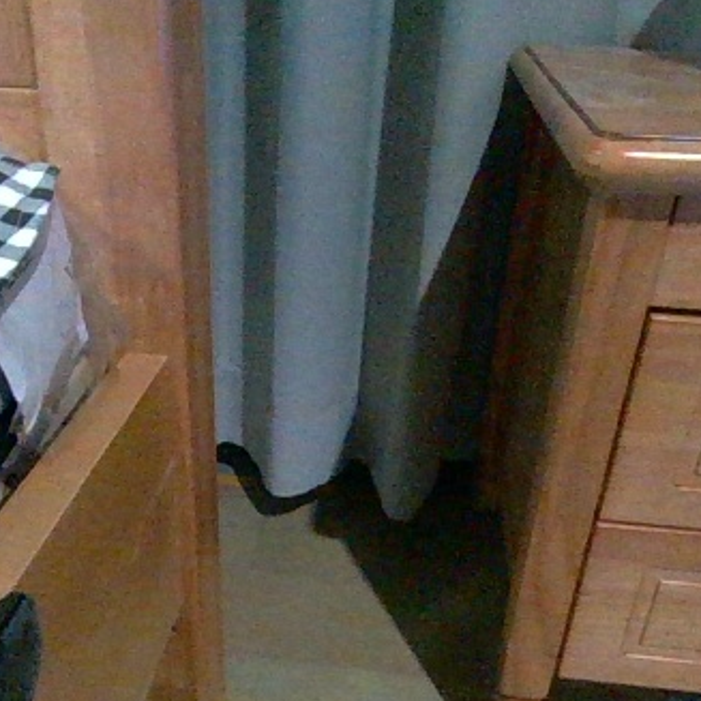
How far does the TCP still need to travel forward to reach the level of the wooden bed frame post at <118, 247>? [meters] 0.306 m.
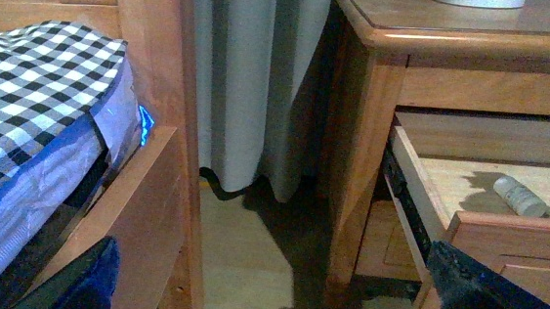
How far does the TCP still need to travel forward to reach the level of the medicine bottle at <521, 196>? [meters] 0.236 m.
